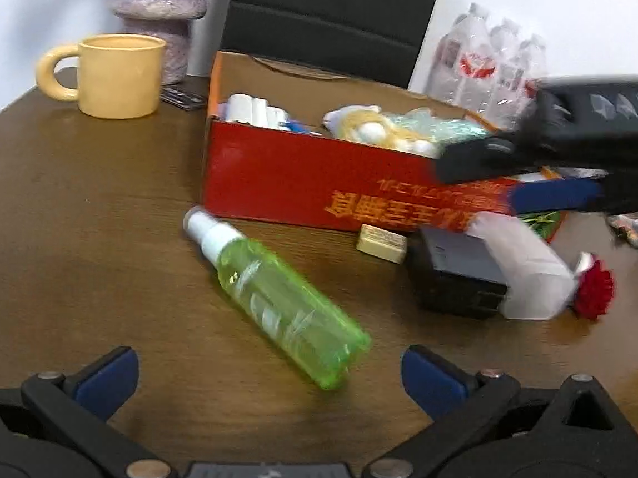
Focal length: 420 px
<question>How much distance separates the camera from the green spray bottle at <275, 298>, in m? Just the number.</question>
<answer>0.195</answer>
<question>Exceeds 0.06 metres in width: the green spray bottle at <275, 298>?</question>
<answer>no</answer>
